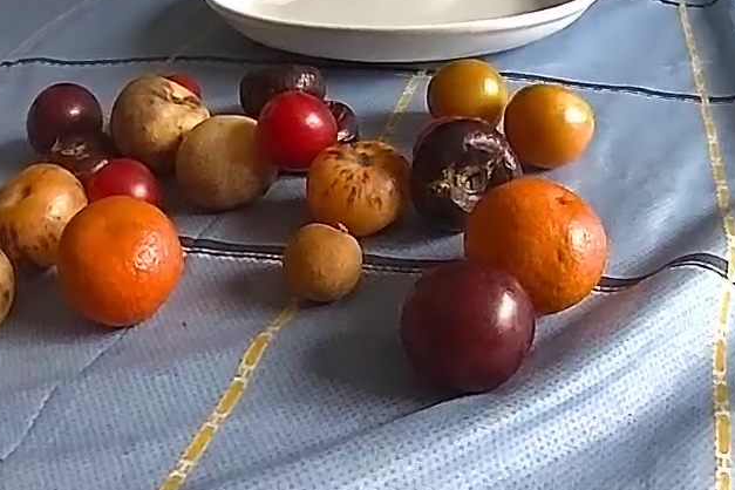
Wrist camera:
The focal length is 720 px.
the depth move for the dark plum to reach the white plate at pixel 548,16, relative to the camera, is farther
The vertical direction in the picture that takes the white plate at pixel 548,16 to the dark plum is down.
